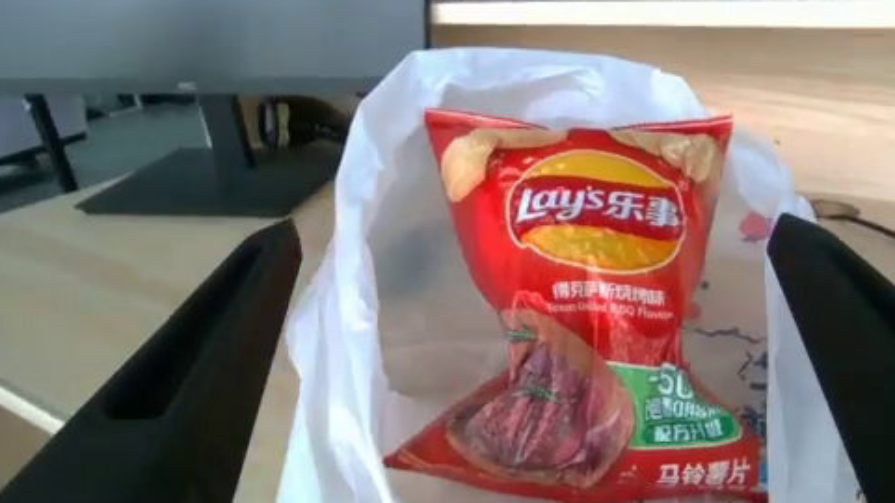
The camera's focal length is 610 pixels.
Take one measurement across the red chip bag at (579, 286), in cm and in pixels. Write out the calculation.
Real size ≈ 16.9 cm
Endpoints: (574, 501), (584, 129)
Size in the image = √((584 - 574)² + (501 - 129)²) = 372 px
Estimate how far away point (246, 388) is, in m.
0.091
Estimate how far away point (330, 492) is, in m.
0.208
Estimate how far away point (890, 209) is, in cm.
49.7
